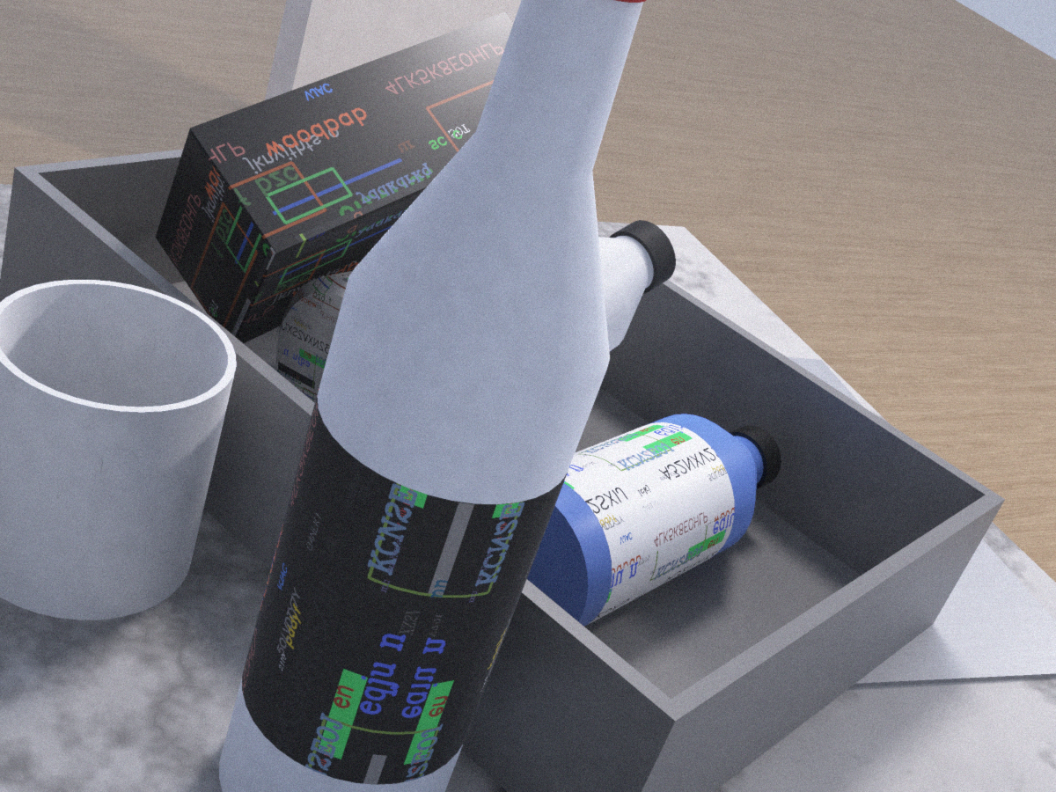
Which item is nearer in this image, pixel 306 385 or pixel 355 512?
pixel 355 512

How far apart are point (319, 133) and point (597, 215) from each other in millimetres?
2420

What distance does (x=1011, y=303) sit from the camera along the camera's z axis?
10.799ft

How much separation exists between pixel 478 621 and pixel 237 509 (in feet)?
0.619

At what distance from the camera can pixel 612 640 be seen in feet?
1.941

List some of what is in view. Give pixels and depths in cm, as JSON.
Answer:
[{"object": "box", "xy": [320, 173], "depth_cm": 59.4}]

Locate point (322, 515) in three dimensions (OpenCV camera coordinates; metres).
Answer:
(-0.058, 0.033, 0.403)

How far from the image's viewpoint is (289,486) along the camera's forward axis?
55.0 cm

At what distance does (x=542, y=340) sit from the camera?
1.215 ft

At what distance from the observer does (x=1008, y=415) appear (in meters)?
2.764

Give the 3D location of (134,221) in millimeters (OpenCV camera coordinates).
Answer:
(-188, -83, 685)

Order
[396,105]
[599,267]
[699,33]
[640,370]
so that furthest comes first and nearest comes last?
[699,33], [640,370], [396,105], [599,267]

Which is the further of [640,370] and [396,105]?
[640,370]

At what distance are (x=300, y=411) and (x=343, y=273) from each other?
0.100 metres

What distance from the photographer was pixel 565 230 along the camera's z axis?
367 mm

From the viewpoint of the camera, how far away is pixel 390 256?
378 millimetres

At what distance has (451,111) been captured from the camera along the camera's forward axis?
2.084ft

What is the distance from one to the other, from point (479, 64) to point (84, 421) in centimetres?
27.0
